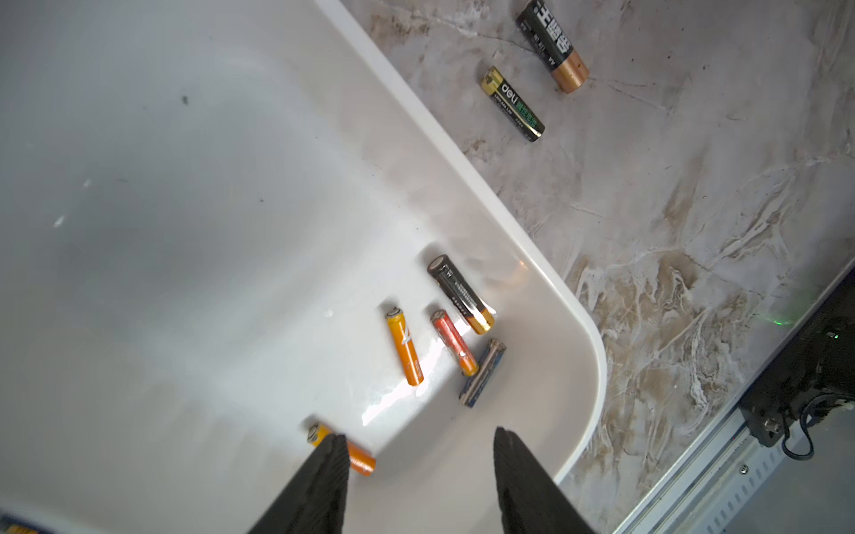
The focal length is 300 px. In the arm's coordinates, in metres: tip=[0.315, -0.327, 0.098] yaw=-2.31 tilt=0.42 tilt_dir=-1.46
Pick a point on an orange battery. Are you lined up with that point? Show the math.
Orange battery: at (359, 459)
Going straight down, the gripper lands at: (381, 348)
Offset right in the image ≈ -0.015 m
Offset up in the image ≈ -0.062 m
Image right, in the arm's axes = (cos(yaw), sin(yaw)) = (cos(-2.31), sin(-2.31)) = (-0.674, -0.739)
Image up, in the arm's axes = (-sin(yaw), cos(yaw)) = (0.739, -0.674)
Move = offset right × image right + offset up × image up = -0.015 × (-0.674, -0.739) + (-0.062) × (0.739, -0.674) = (-0.036, 0.053) m
New position = tip + move = (0.315, -0.327) + (-0.036, 0.053) = (0.279, -0.274) m
Distance to move = √((-0.036)² + 0.053²) = 0.064 m
Lined up (within 0.02 m)? 0.064 ≥ 0.02, so no
